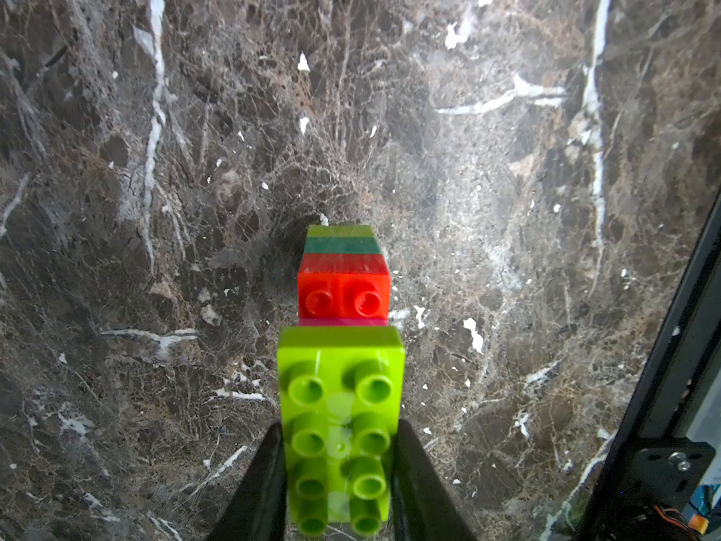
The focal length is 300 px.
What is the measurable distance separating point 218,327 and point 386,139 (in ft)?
0.545

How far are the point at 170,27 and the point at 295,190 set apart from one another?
0.328 feet

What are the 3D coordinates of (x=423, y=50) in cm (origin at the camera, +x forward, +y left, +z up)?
(16.3, -3.3, 11.0)

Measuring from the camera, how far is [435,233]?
0.665 ft

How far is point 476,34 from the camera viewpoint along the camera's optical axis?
164mm

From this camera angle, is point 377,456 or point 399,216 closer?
point 377,456

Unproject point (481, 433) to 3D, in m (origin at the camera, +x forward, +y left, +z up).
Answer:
(0.275, -0.102, -0.130)

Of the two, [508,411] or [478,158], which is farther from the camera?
[508,411]

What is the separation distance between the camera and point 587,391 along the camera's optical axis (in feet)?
0.875

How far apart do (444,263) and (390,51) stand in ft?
0.403

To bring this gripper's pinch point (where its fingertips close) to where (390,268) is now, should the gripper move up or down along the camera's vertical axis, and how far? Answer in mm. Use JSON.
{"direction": "up", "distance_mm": 50}

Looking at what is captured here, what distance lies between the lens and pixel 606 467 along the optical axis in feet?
0.999

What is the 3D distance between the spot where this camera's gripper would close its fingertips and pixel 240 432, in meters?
0.200

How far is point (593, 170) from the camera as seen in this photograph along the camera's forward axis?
19.8cm

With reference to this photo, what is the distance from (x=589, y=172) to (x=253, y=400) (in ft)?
0.909

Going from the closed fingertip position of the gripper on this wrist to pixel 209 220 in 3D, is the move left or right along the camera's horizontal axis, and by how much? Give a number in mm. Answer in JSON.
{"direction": "left", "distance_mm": 87}

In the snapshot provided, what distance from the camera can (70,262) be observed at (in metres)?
0.185

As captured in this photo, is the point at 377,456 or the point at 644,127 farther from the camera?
the point at 644,127

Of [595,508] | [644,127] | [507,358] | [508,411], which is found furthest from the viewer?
[595,508]

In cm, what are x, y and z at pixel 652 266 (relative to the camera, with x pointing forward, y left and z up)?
(22.8, -19.8, 0.3)

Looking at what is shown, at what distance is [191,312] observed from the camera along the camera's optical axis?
0.679ft

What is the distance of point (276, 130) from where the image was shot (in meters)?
0.169

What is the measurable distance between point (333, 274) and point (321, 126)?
4.18 inches

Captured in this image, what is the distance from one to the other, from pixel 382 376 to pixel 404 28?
16.7 centimetres

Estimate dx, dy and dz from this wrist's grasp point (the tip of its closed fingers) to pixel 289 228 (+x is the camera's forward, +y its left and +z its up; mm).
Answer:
(96, 37, 74)

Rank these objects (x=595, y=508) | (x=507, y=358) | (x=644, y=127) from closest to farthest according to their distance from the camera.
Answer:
(x=644, y=127) < (x=507, y=358) < (x=595, y=508)

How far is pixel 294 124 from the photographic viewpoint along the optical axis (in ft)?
0.556
